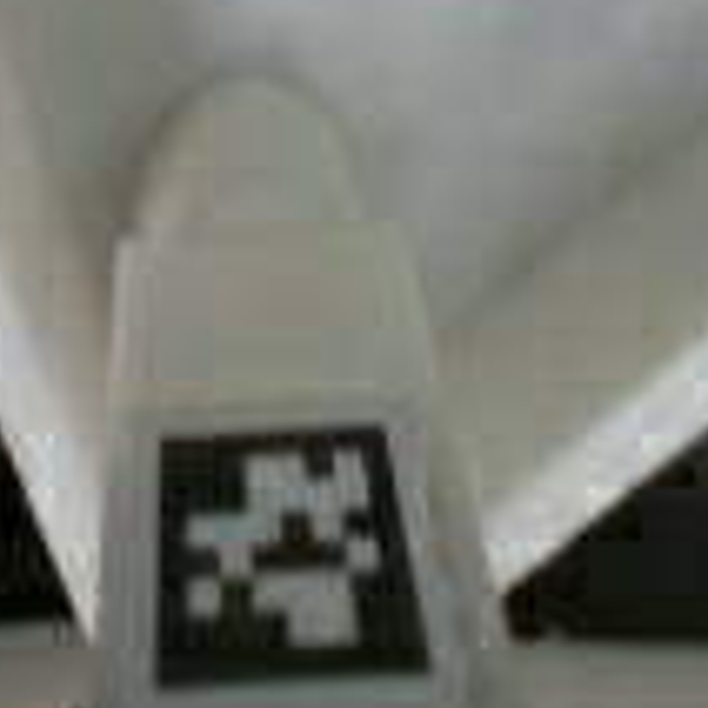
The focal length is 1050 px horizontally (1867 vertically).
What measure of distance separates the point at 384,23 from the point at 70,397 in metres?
0.049

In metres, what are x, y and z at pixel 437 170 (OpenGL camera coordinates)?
(0.011, 0.014, -0.144)

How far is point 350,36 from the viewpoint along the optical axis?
138 millimetres

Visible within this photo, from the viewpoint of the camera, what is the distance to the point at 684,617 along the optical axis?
172 mm

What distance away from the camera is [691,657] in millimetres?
169

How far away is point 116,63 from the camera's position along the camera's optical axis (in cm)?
13.4

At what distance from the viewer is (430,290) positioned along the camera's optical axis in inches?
5.84

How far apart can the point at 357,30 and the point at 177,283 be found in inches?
1.87

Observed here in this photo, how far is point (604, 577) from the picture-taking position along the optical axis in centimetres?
16.7

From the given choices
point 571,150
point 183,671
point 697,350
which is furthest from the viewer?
point 571,150

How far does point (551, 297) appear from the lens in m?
0.143

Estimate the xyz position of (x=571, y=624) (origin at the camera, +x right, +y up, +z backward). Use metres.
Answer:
(0.033, -0.023, -0.169)

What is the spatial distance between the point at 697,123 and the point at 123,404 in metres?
0.090

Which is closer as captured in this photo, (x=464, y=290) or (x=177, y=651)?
(x=177, y=651)

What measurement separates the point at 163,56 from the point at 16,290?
0.030 metres

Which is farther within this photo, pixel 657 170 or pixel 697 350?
pixel 657 170

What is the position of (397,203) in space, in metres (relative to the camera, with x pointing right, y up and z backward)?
(0.006, 0.012, -0.144)

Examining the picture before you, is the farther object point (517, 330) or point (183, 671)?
point (517, 330)

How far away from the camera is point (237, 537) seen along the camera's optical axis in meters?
0.078

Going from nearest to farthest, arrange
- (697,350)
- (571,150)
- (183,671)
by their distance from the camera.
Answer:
(183,671)
(697,350)
(571,150)

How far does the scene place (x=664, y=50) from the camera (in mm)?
145

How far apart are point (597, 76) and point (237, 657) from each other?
0.292 feet

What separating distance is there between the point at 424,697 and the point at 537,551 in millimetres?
60
